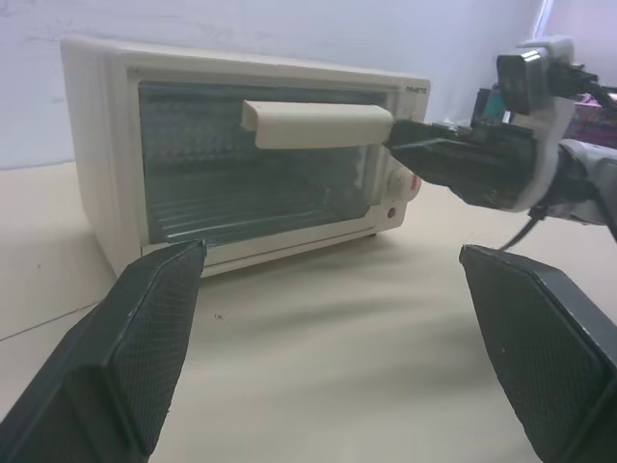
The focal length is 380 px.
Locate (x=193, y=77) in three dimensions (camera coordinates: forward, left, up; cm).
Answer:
(23.5, 7.2, 9.7)

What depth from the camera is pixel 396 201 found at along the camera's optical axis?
1.321ft

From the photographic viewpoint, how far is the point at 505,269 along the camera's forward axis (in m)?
0.082

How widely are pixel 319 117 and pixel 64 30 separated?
0.461 m

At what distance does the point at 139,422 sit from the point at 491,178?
0.871 ft

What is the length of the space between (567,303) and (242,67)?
9.18 inches

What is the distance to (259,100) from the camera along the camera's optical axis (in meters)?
0.270

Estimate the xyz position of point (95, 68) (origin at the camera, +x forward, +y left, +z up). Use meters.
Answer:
(0.221, 0.125, 0.097)

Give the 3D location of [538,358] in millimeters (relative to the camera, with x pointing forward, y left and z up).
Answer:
(70, -43, -23)

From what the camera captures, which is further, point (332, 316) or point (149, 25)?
point (149, 25)

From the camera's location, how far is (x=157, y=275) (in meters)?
0.073

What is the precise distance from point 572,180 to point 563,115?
48mm

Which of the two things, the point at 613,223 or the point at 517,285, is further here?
the point at 613,223

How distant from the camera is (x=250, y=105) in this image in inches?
9.72

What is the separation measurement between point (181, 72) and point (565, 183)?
26.8 cm

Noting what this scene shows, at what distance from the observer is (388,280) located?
1.208 ft

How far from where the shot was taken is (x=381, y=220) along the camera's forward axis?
40.4cm

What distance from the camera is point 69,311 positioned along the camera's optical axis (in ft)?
0.893

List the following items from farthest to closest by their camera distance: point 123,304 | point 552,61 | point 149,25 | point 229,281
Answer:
1. point 149,25
2. point 229,281
3. point 552,61
4. point 123,304

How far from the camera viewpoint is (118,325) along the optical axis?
6.1 centimetres

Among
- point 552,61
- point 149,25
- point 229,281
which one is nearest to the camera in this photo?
point 552,61

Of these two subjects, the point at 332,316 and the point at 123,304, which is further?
the point at 332,316

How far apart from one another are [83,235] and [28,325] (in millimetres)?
136
